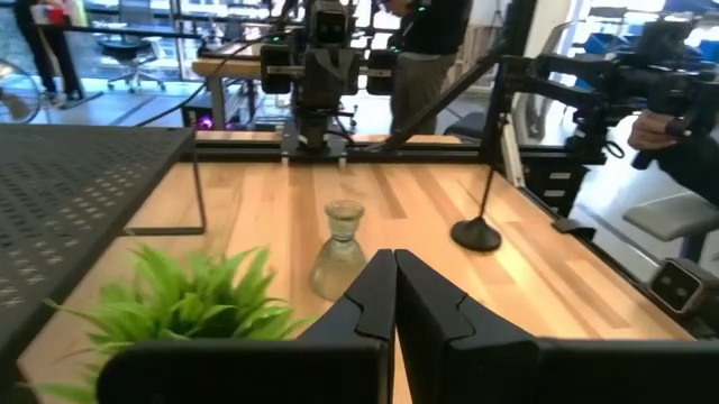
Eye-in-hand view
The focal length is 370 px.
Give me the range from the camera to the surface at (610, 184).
The surface at (610, 184) sits about 3.02 m away.

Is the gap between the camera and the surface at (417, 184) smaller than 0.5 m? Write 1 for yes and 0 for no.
0

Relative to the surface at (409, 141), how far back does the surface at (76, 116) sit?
Roughly 2.39 m farther from the camera.

